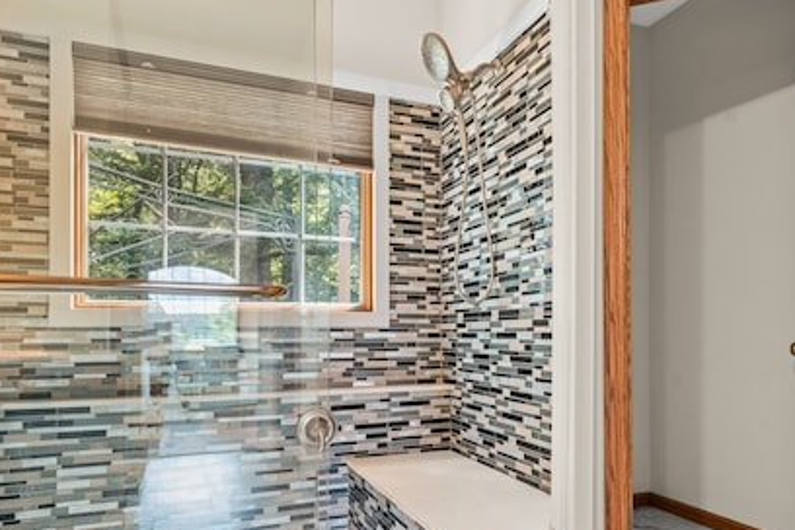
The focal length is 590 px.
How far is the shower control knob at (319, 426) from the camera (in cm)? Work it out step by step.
Edges: (319, 406), (319, 451)
Real size ≈ 9.5 cm
Apparent size = 451 - 406 = 45 px
Depth = focal length * real size / apparent size = 590 * 9.5 / 45 = 124.6 cm
